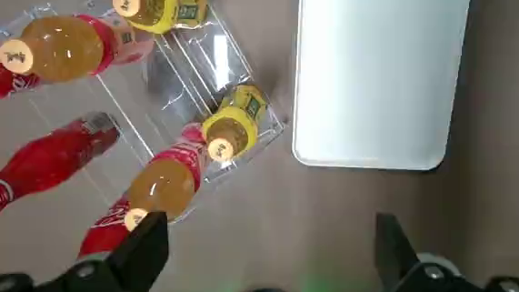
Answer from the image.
Should the end effector go left or right so it's aligned with the bottle near x=51, y=158?

Left.

At what distance from the camera does the bottle near x=51, y=158 appear?

35.1 centimeters.

